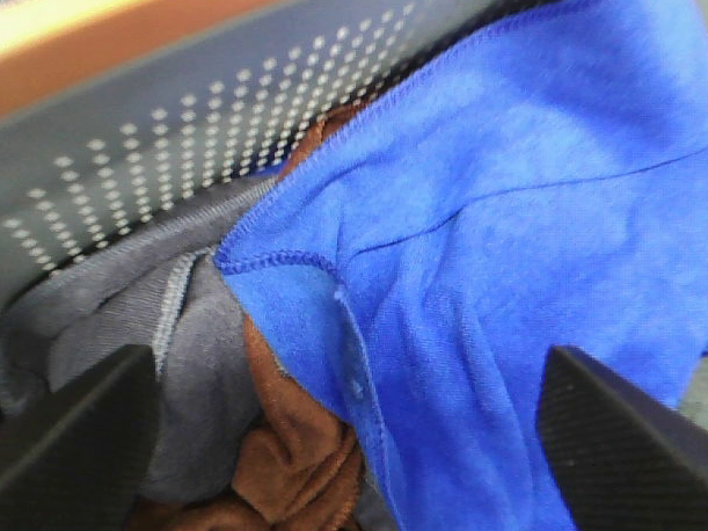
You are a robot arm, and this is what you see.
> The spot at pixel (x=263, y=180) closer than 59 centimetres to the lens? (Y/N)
Y
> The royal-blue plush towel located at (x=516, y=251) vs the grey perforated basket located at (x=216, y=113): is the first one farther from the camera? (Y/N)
Y
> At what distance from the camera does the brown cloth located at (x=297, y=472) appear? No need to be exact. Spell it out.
twenty-five centimetres
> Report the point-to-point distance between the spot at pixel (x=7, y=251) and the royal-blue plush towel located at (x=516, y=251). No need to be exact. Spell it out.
nineteen centimetres
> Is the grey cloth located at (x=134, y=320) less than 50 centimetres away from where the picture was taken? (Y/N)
Y
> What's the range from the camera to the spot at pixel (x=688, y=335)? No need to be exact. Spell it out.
twenty-six centimetres
